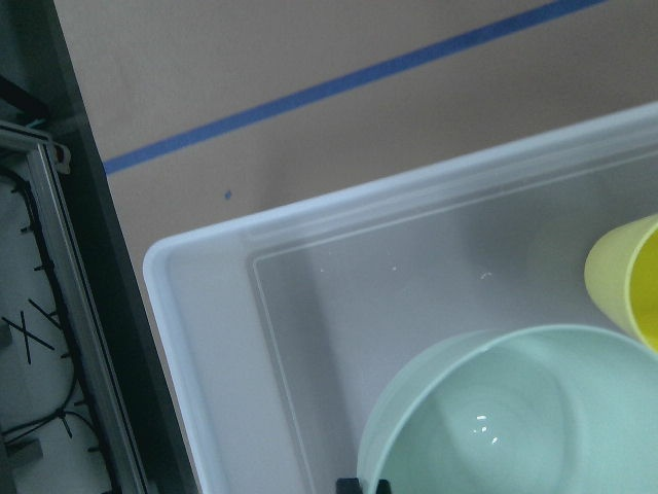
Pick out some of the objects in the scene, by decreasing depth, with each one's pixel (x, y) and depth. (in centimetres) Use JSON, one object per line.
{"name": "white plastic bin", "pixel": [282, 329], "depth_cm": 31.1}
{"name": "yellow plastic cup", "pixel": [621, 273], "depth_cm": 21.6}

